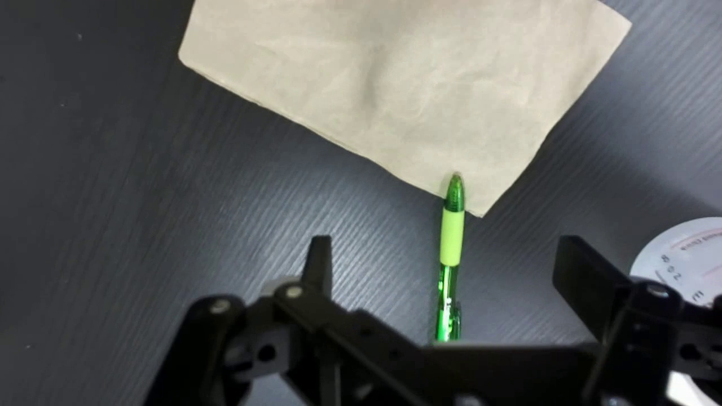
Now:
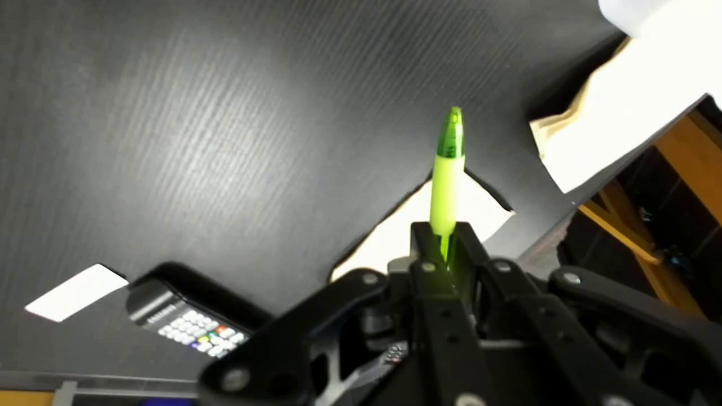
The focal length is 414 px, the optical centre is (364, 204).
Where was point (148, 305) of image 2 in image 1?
out of view
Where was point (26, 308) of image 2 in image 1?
out of view
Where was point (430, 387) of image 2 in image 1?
on the gripper
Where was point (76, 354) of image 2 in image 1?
out of view
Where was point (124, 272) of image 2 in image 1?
out of view
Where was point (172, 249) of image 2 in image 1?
out of view
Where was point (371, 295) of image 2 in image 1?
on the gripper
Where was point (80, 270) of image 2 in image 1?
out of view
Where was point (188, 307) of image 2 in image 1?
out of view
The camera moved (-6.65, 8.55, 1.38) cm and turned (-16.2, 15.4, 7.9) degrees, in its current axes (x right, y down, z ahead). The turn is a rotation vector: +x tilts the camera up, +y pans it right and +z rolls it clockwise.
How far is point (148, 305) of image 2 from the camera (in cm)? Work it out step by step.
Match in image 1: out of view, so can't triangulate
Estimated depth ≈ 31.3 cm
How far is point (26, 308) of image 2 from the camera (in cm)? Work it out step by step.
Match in image 1: out of view, so can't triangulate
Estimated depth ≈ 31.2 cm
